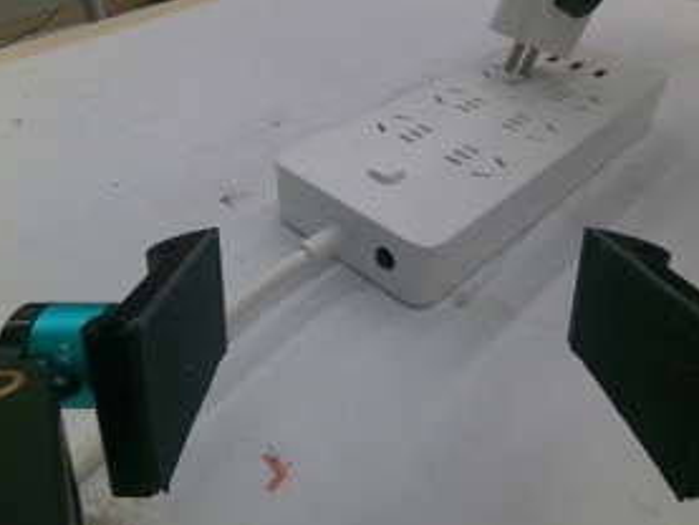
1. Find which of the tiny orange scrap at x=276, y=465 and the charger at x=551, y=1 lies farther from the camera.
I'd go with the charger.
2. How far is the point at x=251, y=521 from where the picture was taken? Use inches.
Depth: 5.8 in.
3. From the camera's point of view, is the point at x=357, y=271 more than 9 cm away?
yes
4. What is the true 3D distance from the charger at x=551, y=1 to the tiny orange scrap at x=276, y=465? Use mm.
Roughly 235 mm in a straight line.
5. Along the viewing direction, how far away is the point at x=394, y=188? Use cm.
Roughly 21.2 cm from the viewpoint.
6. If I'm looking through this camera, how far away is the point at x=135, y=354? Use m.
Maybe 0.074 m.
